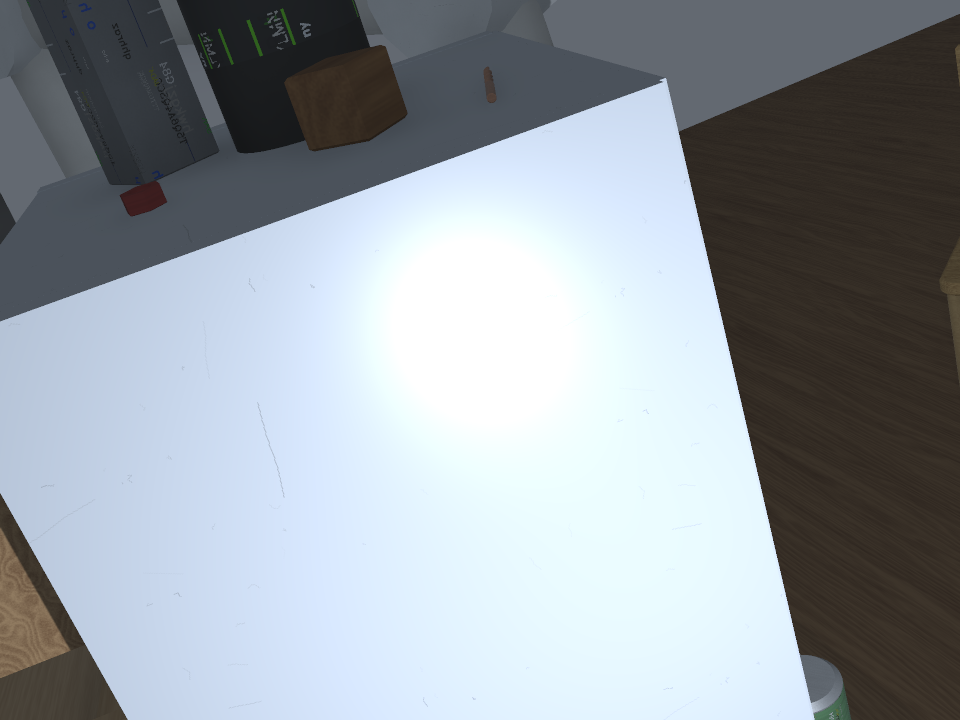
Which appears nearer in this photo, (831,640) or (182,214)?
(182,214)

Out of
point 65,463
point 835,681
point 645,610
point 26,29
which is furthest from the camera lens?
point 26,29

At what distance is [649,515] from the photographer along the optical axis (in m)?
0.441

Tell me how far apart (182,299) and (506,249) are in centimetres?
11.3

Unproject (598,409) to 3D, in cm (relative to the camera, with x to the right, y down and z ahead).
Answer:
(4.5, 1.9, 42.0)

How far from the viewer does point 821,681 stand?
0.692 m

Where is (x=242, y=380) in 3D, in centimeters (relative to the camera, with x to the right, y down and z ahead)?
(-8.3, 0.7, 38.4)

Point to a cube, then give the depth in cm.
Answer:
[346, 98], 43.9 cm

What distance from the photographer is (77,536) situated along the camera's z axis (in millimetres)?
390

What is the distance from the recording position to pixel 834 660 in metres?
2.080

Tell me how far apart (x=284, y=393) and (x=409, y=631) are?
0.113 metres

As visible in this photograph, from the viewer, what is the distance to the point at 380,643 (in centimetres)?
43.4

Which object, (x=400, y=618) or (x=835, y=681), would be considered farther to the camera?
(x=835, y=681)

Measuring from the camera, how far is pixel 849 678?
2029 mm

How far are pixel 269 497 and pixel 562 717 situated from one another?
164 mm

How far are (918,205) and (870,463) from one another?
1637 millimetres

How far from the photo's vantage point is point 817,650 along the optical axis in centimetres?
211.6

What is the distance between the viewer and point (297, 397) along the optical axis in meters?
0.391
